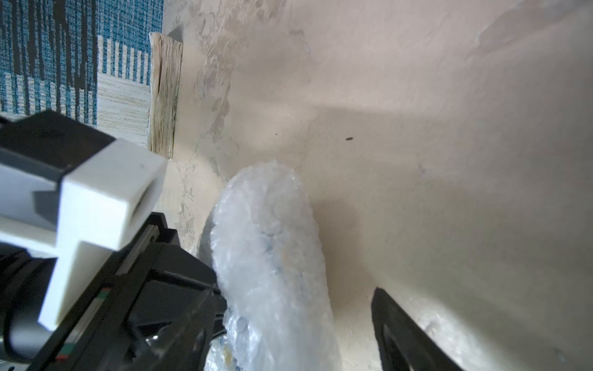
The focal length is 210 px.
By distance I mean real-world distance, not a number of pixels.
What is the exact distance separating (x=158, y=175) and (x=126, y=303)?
7.0 cm

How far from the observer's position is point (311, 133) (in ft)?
0.528

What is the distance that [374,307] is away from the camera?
0.093 m

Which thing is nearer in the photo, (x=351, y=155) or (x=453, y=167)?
(x=453, y=167)

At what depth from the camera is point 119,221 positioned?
0.078 metres

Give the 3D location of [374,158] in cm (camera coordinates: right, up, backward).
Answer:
(5.0, 1.5, -12.6)

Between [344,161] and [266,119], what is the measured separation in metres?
0.095

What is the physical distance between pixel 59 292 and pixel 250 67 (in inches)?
8.28

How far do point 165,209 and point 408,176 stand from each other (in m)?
0.473

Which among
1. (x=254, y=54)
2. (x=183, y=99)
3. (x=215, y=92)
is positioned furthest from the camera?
(x=183, y=99)

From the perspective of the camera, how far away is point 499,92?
0.089 meters

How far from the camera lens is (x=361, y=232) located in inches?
5.22

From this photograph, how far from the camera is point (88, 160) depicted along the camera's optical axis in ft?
0.258

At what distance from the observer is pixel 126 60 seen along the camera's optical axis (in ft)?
1.613

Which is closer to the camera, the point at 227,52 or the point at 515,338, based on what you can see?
the point at 515,338

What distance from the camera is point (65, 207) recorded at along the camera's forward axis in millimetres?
74

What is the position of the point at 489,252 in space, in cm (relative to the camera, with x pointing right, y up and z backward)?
(8.6, -2.8, -9.1)
